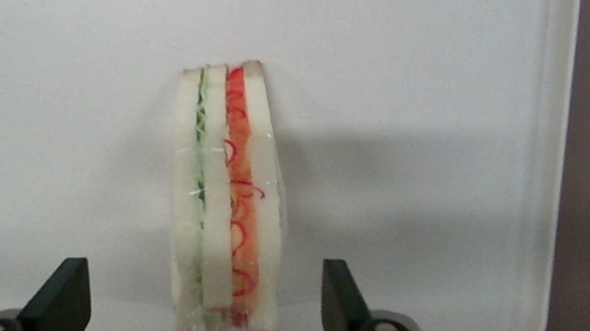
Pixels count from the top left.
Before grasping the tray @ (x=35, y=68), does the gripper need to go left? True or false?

True

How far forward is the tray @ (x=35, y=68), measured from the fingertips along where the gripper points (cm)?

12.3

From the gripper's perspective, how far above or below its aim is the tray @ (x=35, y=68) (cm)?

up 6.5

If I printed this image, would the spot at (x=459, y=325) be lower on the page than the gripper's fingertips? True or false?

True

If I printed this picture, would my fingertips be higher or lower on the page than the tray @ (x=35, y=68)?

Lower

